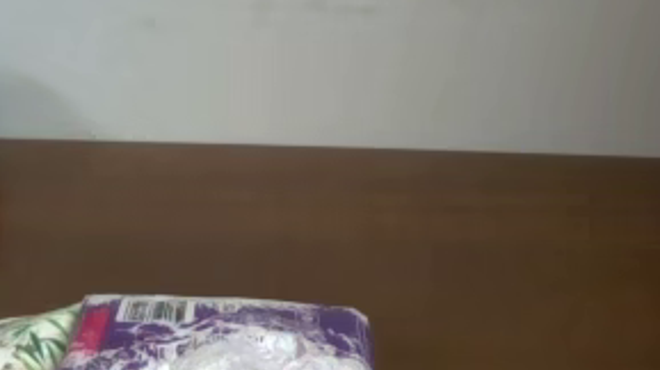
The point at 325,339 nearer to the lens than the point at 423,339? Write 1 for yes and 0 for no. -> 1
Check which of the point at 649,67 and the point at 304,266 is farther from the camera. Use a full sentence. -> Of the point at 649,67 and the point at 304,266, the camera is farther from the point at 649,67.
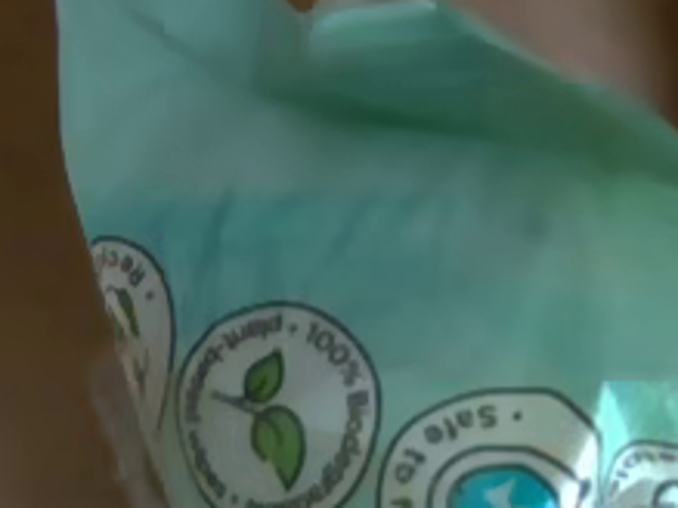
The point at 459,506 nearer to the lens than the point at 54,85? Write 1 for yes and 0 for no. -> 1
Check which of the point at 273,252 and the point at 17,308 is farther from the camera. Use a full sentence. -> Of the point at 273,252 and the point at 17,308, the camera is farther from the point at 17,308.
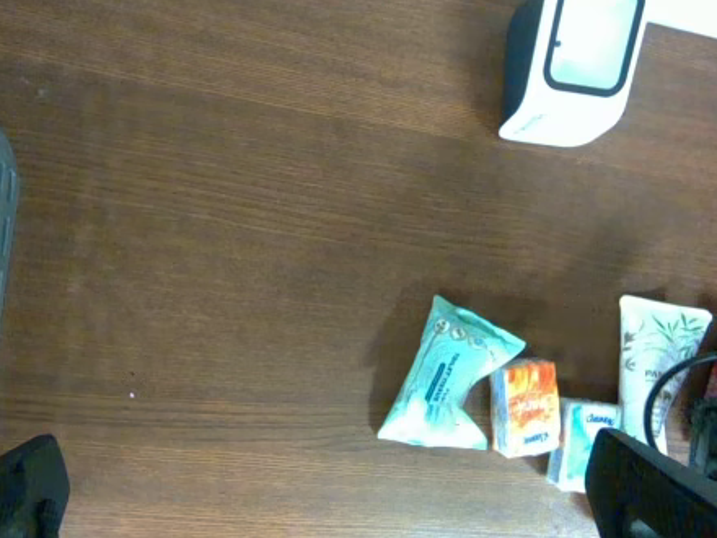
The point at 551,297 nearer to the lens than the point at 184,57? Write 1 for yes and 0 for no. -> 0
